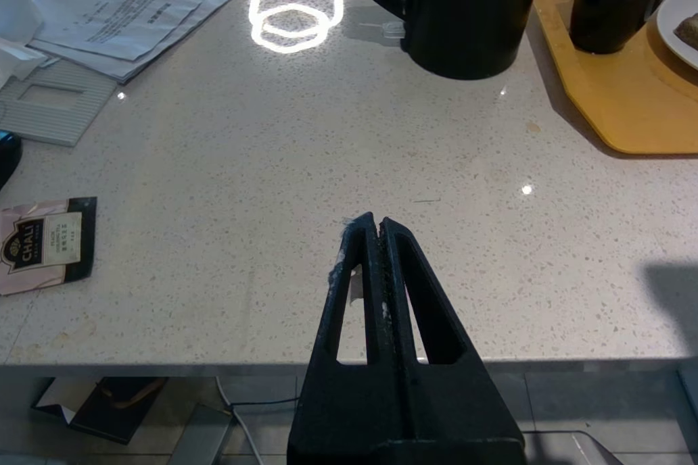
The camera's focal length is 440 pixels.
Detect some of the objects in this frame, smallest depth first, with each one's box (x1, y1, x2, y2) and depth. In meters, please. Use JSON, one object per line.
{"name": "black kettle", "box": [375, 0, 532, 80], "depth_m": 0.467}
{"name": "white paper sheet", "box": [29, 0, 228, 82], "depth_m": 0.497}

